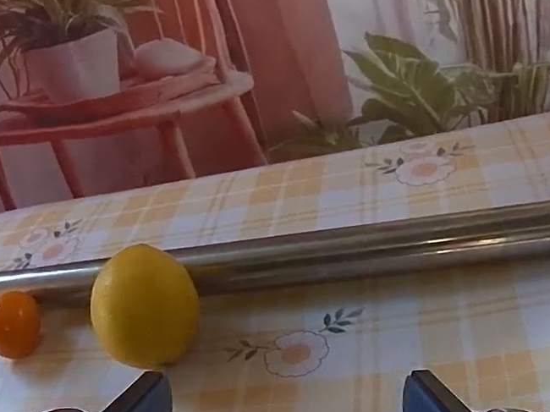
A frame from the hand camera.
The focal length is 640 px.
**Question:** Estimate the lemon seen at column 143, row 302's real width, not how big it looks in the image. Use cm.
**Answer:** 5.5 centimeters

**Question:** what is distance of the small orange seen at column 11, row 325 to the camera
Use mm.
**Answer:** 337 millimeters

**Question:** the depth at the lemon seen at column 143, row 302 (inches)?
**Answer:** 11.3 inches

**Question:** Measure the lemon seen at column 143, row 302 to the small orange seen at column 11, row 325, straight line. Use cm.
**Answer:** 10.6 centimeters

